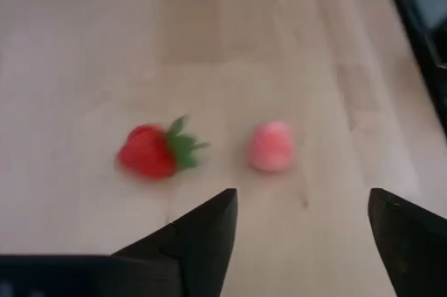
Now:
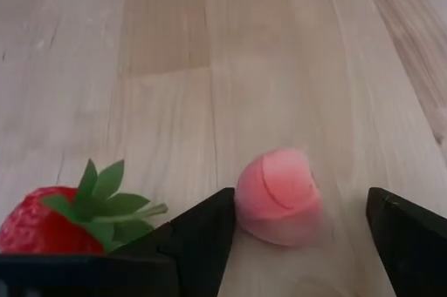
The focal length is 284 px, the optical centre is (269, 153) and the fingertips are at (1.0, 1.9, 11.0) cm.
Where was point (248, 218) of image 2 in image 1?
[252, 157]
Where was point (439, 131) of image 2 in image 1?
[352, 124]
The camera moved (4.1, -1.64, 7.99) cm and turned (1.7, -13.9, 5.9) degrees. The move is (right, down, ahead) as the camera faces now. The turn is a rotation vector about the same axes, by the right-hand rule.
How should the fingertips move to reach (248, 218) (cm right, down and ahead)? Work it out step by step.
In image 1: (252, 157)
Lens distortion: small
Without the rotation = (252, 157) rotated by (-1.7, 13.9, -5.9) degrees = (322, 164)
Shift in x = 322 - 248 = 74 px
Pixels from centre = 322 - 269 = 53 px
Depth = (focal length × move right - pixels from centre × move ahead) / shift = (284 × 4.1 - 53 × 7.99) / 74 = (1164.4 - 423.47) / 74 = 740.93 / 74 = 10.0 cm
Right of the camera = (x - centre x) × depth / focal length = (248 - 269) × 10.0 / 284 = -0.7 cm
Down from the camera = (y - centre y) × depth / focal length = (218 - 153) × 10.0 / 284 = 2.3 cm
Offset = (right, down, depth) - fingertips = (-0.7, 2.3, 10.0) - (1.0, 1.9, 11.0) = (-1.7, 0.4, -1.0) cm
Would closing now pinch that exact spot? yes
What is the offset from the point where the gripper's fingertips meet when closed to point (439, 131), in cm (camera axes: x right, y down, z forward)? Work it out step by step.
In image 1: (352, 124)
Lens distortion: small
Without the rotation = (352, 124) rotated by (-1.7, 13.9, -5.9) degrees = (430, 117)
Shift in y = 117 - 131 = -14 px
Pixels from centre = 117 - 153 = -36 px
Depth = (focal length × move down - pixels from centre × move ahead) / shift = (284 × (-1.64) - (-36) × 7.99) / (-14) = (-465.76 - (-287.64)) / (-14) = -178.12 / (-14) = 12.7 cm
Right of the camera = (x - centre x) × depth / focal length = (439 - 269) × 12.7 / 284 = 7.6 cm
Down from the camera = (y - centre y) × depth / focal length = (131 - 153) × 12.7 / 284 = -1.0 cm
Offset = (right, down, depth) - fingertips = (7.6, -1.0, 12.7) - (1.0, 1.9, 11.0) = (6.6, -2.9, 1.7) cm
Would closing now pinch that exact spot? no
